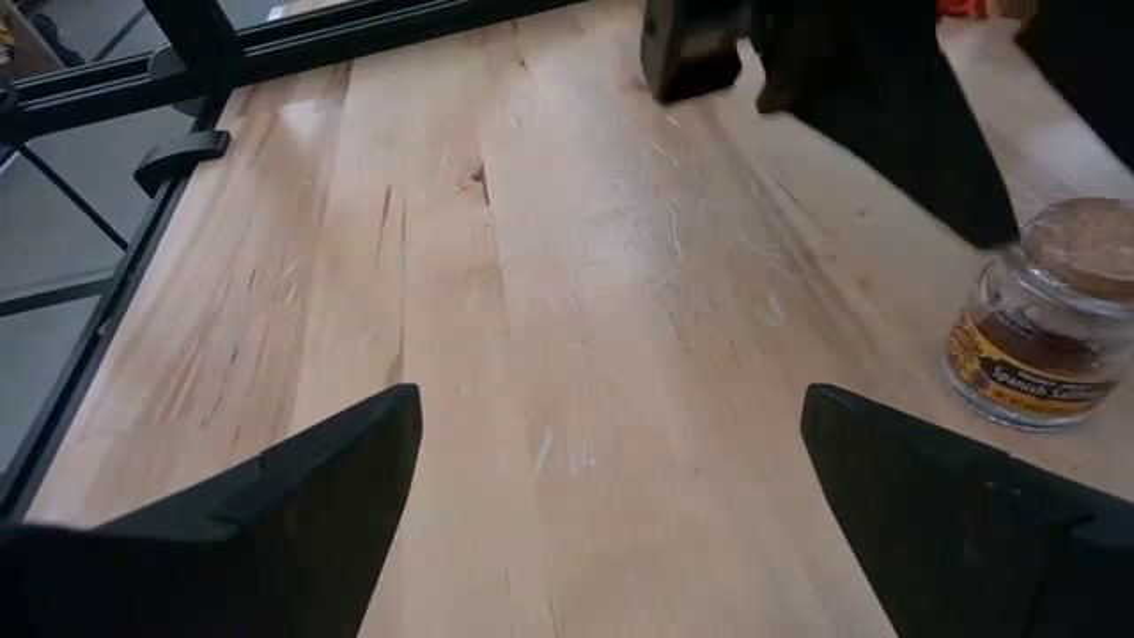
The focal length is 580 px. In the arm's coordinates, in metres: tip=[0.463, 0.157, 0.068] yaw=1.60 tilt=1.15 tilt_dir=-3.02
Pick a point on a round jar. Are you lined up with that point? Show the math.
Round jar: pixel (1040, 337)
Spot straight below the gripper: (654, 565)
Offset right in the picture ≈ 0.106 m
Offset up in the picture ≈ 0.037 m
Picture right, in the arm's axes = (cos(yaw), sin(yaw)) = (cos(1.60), sin(1.60)) = (-0.029, 1.000)
Picture up, in the arm's axes = (-sin(yaw), cos(yaw)) = (-1.000, -0.029)
Move = offset right × picture right + offset up × picture up = 0.106 × (-0.029, 1.000) + 0.037 × (-1.000, -0.029) = (-0.040, 0.105) m
Target = tip + move = (0.463, 0.157) + (-0.040, 0.105) = (0.423, 0.262) m
Length of the move = √((-0.040)² + 0.105²) = 0.112 m
Lined up (within 0.02 m)? 0.112 ≥ 0.02, so no
